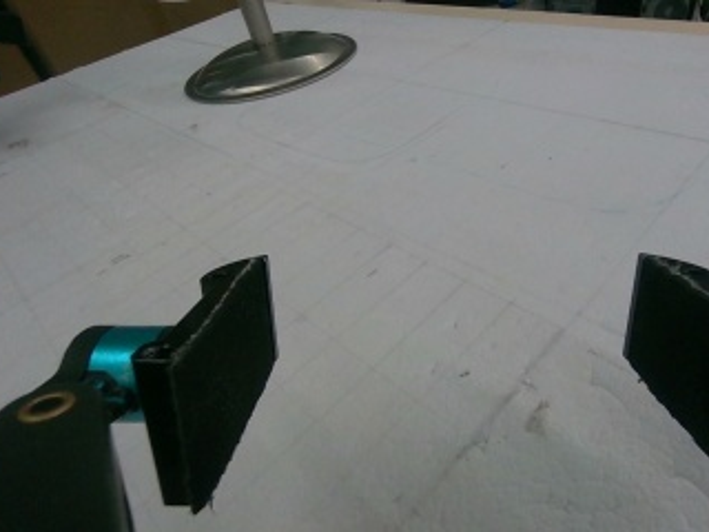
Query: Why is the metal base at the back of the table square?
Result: It isn't square; it's round.
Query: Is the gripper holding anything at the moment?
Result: No, its jaws are open with nothing between them.
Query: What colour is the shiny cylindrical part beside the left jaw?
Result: It is teal.
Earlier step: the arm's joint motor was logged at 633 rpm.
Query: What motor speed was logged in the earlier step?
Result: 633 rpm
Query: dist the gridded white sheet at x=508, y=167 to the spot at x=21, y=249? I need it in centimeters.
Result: 25.4 centimetres
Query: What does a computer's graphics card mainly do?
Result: It processes and produces the images shown on the screen.
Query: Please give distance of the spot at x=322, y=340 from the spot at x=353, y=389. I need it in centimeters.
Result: 2.5 centimetres
